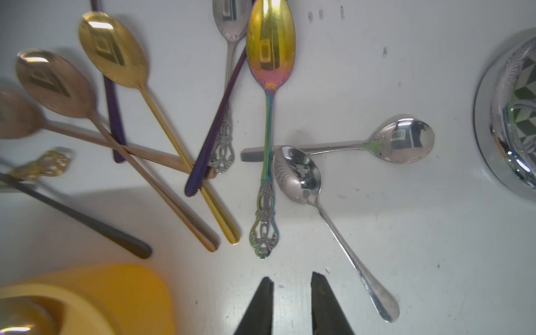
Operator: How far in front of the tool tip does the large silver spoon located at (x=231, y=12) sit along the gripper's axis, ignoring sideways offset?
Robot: Approximately 15.3 cm
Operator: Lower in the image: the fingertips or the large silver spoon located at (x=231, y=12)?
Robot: The fingertips
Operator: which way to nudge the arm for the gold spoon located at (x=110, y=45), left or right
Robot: Left
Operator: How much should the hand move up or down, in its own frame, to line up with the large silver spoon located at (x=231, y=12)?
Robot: 13.5 cm up
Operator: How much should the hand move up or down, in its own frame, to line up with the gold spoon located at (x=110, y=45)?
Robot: 10.7 cm up
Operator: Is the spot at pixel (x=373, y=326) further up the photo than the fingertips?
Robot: No
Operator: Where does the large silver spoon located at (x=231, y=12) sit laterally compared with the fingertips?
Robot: 4.8 cm to the left
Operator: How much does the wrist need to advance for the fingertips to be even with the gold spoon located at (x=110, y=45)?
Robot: Approximately 12.2 cm
